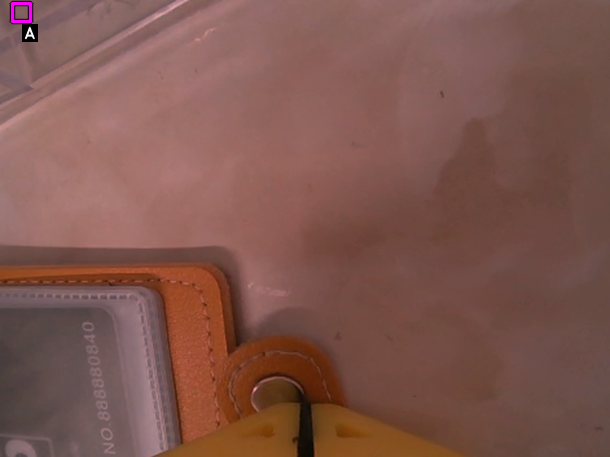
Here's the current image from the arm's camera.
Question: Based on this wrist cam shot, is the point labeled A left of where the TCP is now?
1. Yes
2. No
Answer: 1

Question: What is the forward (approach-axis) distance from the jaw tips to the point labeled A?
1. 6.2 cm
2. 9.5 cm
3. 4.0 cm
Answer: 3

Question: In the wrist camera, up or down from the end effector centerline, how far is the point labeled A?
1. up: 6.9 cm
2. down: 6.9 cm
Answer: 1

